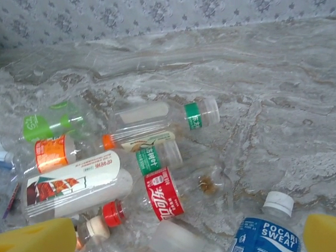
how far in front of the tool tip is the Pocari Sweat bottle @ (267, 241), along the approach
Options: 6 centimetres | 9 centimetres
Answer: 9 centimetres
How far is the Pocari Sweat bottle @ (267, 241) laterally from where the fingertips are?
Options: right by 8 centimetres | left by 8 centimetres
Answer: right by 8 centimetres
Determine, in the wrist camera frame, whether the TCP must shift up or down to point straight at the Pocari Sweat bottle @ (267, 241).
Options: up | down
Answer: down
